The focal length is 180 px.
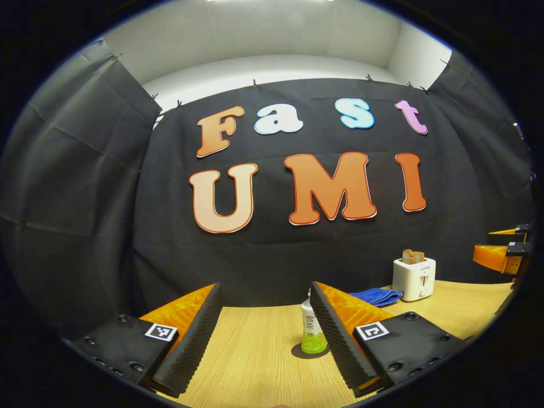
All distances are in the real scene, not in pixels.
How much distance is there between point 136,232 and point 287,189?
735 mm

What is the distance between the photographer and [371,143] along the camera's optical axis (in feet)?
2.354

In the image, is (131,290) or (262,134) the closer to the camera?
(131,290)

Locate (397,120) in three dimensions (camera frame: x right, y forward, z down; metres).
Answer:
(0.692, 0.714, -0.520)

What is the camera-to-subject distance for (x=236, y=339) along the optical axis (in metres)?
0.382

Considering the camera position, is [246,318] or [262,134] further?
[262,134]

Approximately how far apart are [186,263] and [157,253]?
0.157 m

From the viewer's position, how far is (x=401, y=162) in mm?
663

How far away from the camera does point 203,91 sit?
3.648 feet

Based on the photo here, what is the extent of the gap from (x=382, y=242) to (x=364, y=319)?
2.314ft

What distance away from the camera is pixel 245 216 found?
2.230 feet

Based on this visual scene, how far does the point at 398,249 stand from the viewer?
0.614m

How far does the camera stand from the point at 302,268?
0.635 m

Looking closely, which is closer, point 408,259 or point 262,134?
point 408,259

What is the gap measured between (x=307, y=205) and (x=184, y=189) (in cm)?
56.0

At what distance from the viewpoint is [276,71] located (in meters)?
1.097

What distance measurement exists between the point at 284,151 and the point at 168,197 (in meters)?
0.592

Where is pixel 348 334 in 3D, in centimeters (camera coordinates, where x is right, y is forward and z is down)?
(3.8, 6.0, 7.1)

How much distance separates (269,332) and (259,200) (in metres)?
0.534

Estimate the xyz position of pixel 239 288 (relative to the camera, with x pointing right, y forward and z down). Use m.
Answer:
(-0.124, 0.640, 0.379)

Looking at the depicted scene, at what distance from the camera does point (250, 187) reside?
0.709 m
